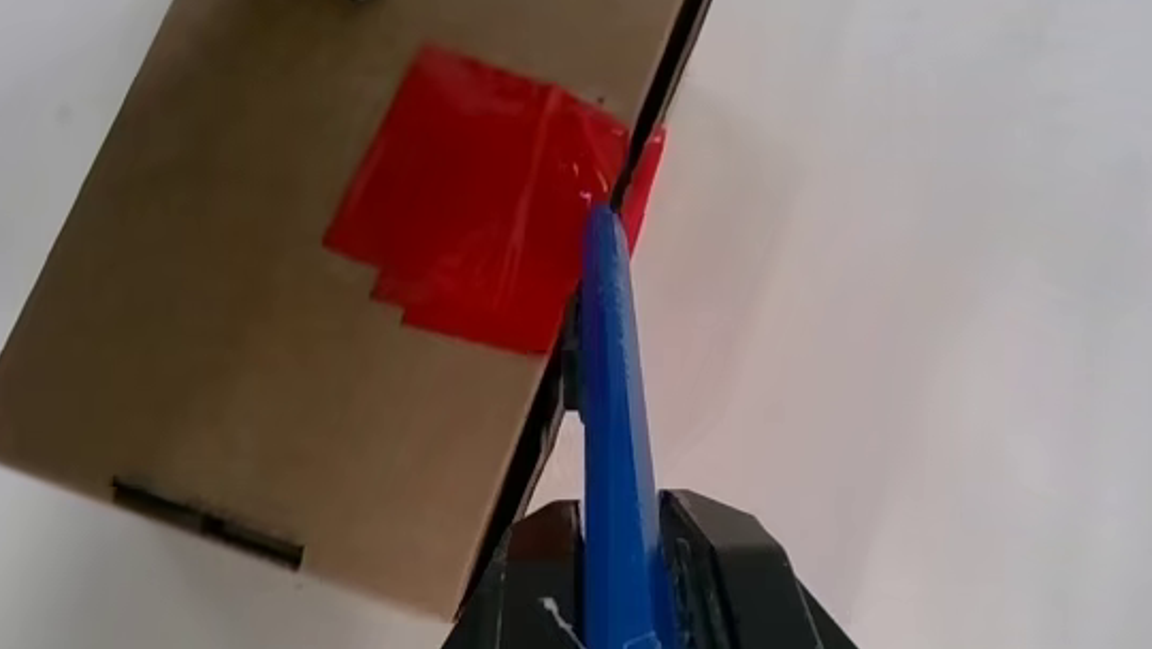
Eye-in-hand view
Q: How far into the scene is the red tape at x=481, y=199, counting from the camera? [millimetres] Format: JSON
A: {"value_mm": 135}
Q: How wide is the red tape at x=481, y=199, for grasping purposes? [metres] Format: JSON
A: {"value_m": 0.038}
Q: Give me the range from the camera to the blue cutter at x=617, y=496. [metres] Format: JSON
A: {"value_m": 0.080}
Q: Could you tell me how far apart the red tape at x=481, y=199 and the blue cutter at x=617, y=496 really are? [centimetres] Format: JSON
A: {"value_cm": 7.3}
